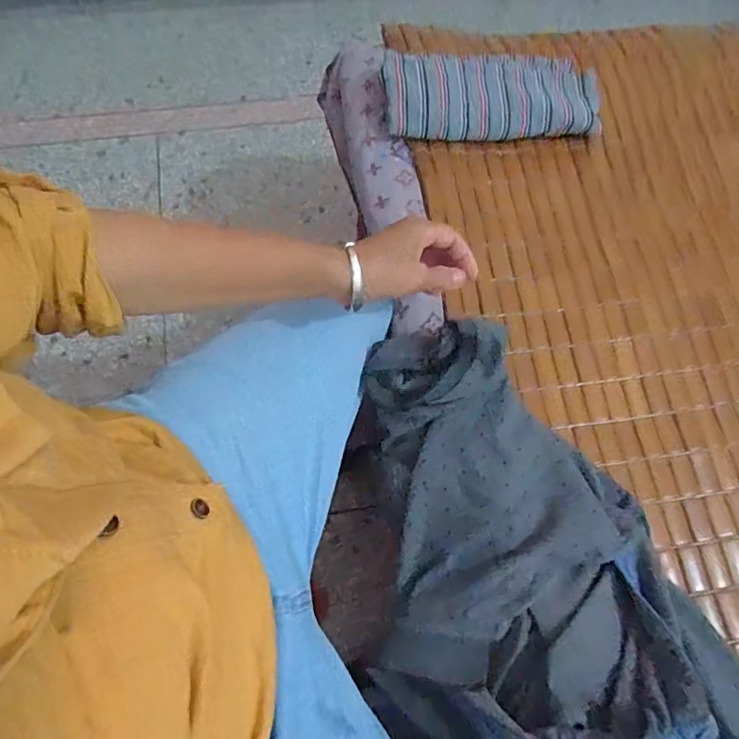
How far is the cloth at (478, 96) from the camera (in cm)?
61.5
